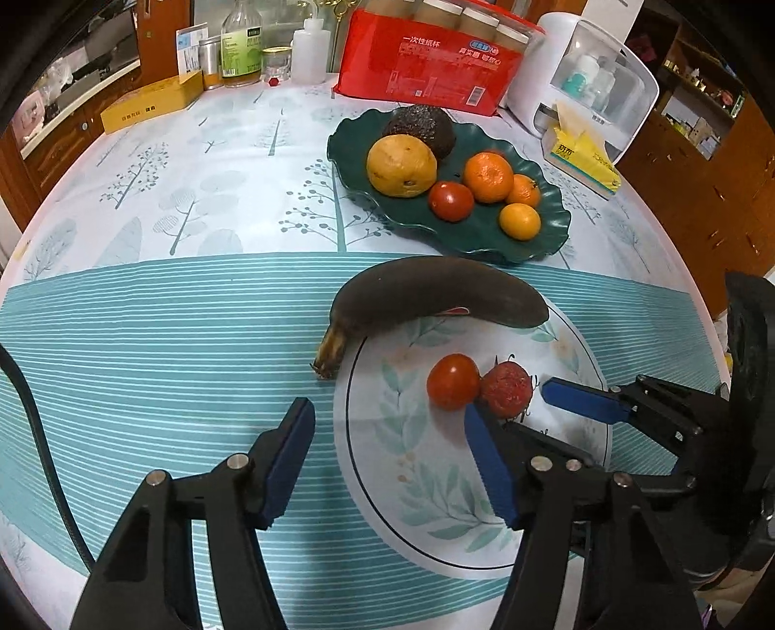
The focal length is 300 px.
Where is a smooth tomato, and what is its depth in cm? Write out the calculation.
Location: (453, 379)
Edge pixels: (426, 390), (479, 373)
Apparent size = sqrt((479 - 426)**2 + (390 - 373)**2) = 56 px
True size ~ 2.9 cm
Distance from the camera = focal length * true size / apparent size = 300 * 2.9 / 56 = 15.5 cm
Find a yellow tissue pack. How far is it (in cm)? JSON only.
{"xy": [574, 149], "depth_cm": 32.6}
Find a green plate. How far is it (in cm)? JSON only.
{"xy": [477, 235], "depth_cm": 22.2}
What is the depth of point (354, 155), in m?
0.233
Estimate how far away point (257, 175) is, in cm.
22.2
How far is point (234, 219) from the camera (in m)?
0.194
